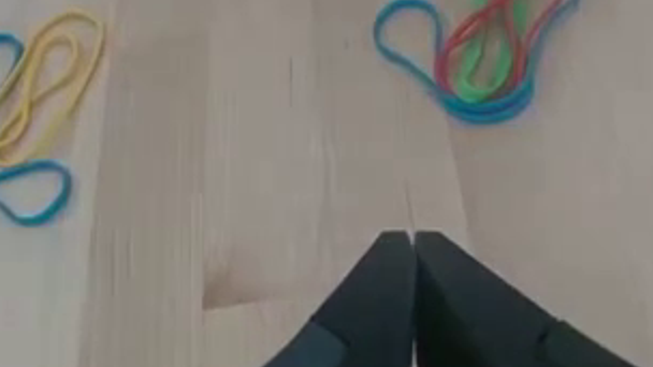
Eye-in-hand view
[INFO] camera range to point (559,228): 22.7 cm
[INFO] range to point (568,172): 23.5 cm
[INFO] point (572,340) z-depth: 7.2 cm
